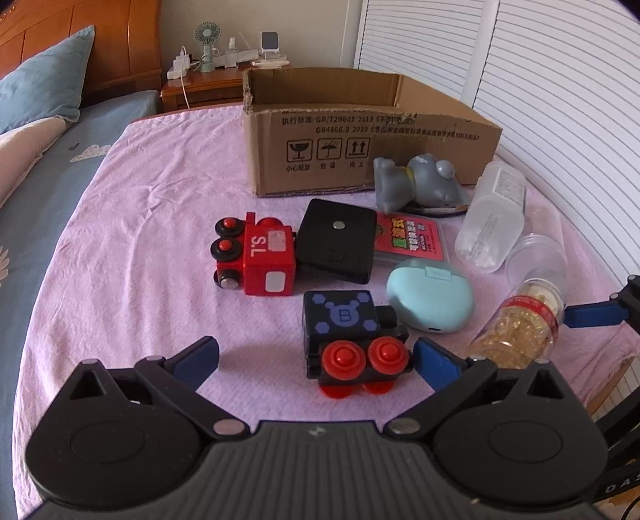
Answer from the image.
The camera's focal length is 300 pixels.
In this photo, which way should my eyes move to go from the red toy train to the grey elephant toy, left or right?
A) right
B) left
Answer: A)
If the red toy train got shoved away from the grey elephant toy, would it move to the right from the camera's view?
A) no
B) yes
Answer: A)
Moving sideways, through which edge could the white bottle near column 494, row 219 leave the frame only after the longer trip: right or left?
A) left
B) right
Answer: A)
To move the pink cloth near column 127, row 289 farther from the middle of the picture, which way would it have to go, right or left?
A) left
B) right
Answer: A)
